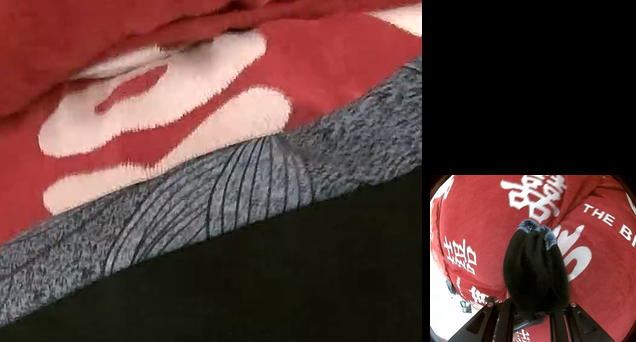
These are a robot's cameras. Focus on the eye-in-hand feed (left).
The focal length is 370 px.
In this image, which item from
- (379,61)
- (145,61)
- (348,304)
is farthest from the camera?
(145,61)

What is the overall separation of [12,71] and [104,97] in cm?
5.7

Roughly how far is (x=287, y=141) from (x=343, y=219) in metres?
0.038

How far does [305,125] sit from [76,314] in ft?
0.388

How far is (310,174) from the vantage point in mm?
134

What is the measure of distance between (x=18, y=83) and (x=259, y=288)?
17.4 cm

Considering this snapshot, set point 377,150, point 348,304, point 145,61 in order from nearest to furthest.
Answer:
point 348,304, point 377,150, point 145,61

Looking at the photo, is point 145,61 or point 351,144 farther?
point 145,61

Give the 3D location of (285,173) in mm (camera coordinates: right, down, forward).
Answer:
(27, 1, 135)

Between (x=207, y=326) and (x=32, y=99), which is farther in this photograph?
(x=32, y=99)

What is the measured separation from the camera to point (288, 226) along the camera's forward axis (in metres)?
0.128

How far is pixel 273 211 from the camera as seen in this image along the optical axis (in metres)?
0.132

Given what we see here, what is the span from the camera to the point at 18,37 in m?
0.159

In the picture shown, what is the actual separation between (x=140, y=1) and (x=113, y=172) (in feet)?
0.270

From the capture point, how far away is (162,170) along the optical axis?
0.163 metres

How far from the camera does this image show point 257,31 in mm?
188

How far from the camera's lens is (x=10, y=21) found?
0.148 metres

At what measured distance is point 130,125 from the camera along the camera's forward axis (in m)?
0.184

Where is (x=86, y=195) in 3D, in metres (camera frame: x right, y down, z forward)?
(-0.060, 0.009, 0.171)

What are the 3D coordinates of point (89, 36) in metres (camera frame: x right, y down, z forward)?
(-0.065, -0.073, 0.180)

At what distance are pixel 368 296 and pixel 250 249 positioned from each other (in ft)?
0.142

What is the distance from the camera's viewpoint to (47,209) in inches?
6.91

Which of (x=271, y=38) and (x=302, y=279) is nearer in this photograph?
(x=302, y=279)
